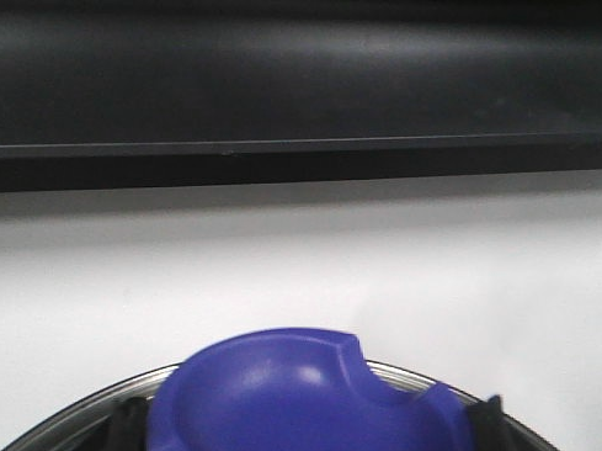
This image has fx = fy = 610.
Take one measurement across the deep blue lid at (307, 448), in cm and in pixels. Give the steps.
Real span ~ 5.3 cm
Endpoints: (148, 448), (472, 448)
Apparent span = 472 - 148 = 324 px
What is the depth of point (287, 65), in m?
0.329
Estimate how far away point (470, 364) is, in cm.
45.4
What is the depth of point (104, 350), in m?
0.384
